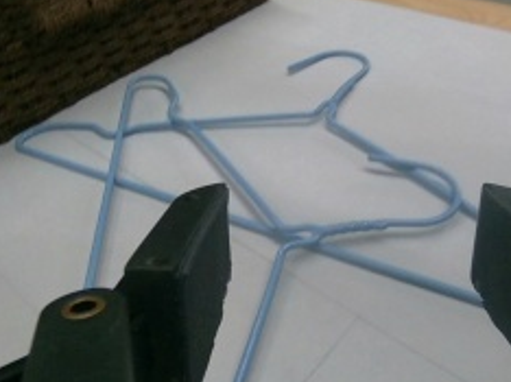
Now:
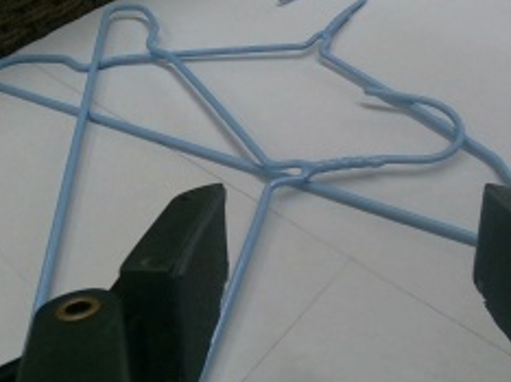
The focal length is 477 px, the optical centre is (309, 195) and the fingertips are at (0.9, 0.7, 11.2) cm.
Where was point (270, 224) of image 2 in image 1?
[285, 285]
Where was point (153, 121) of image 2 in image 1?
[175, 185]
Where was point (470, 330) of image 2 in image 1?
out of view
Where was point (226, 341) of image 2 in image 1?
out of view
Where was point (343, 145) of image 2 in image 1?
[350, 209]
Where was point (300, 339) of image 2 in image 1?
out of view
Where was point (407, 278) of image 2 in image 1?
[410, 335]
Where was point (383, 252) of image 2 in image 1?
[388, 310]
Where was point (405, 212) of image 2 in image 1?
[407, 272]
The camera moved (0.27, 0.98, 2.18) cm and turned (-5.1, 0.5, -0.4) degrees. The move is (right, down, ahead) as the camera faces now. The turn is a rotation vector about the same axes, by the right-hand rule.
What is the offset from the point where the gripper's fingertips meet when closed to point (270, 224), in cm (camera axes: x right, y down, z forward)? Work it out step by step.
Same point in image 1: (285, 285)
Lens distortion: small
With the camera's turn undone = (285, 285) rotated by (5.1, -0.5, 0.4) degrees = (281, 241)
Disparity in y = 241 - 224 = 17 px
Pixels from centre = 241 - 195 = 46 px
Depth = (focal length × move down - pixels from centre × move ahead) / disparity = (477 × 0.98 - 46 × 2.18) / 17 = (467.46 - 100.28) / 17 = 367.18 / 17 = 21.6 cm
Right of the camera = (x - centre x) × depth / focal length = (270 - 309) × 21.6 / 477 = -1.8 cm
Down from the camera = (y - centre y) × depth / focal length = (224 - 195) × 21.6 / 477 = 1.3 cm
From the fingertips = (right, down, depth) - fingertips = (-1.8, 1.3, 21.6) - (0.9, 0.7, 11.2) = (-2.7, 0.6, 10.4) cm
Is that point where the fingertips would close? no
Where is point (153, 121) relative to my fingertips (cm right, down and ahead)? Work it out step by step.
Same point in image 1: (175, 185)
Lens distortion: small, but the shift is too small to rely on once the turn is undone
Estimated depth ≈ 26.8 cm
Right of the camera = (x - centre x) × depth / focal length = (153 - 309) × 26.8 / 477 = -8.8 cm
Down from the camera = (y - centre y) × depth / focal length = (121 - 195) × 26.8 / 477 = -4.2 cm
From the fingertips = (right, down, depth) - fingertips = (-8.8, -4.2, 26.8) - (0.9, 0.7, 11.2) = (-9.7, -4.9, 15.6) cm
Is that point where the fingertips would close? no
